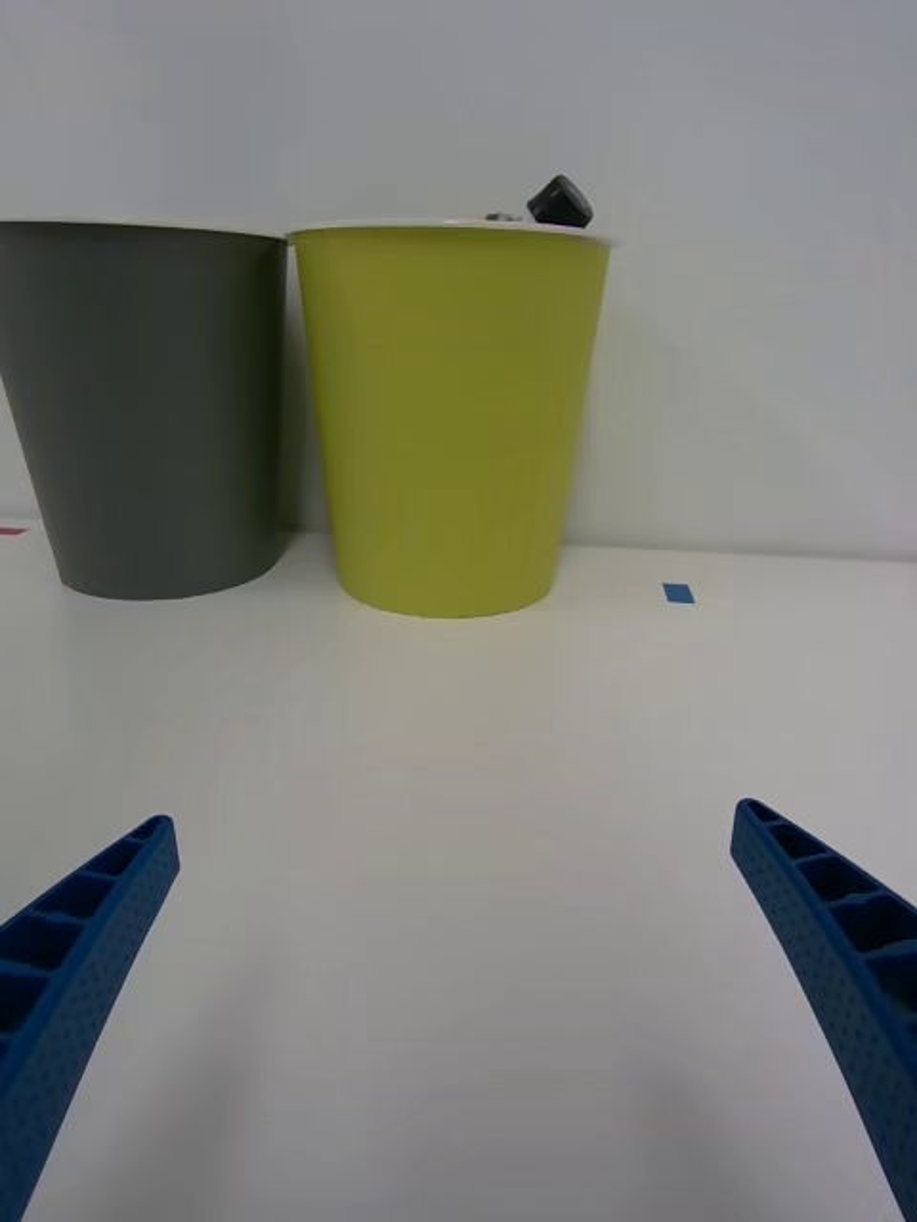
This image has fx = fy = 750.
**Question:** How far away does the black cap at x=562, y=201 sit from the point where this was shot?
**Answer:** Depth: 0.399 meters.

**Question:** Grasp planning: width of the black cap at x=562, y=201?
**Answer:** Around 0.025 meters across.

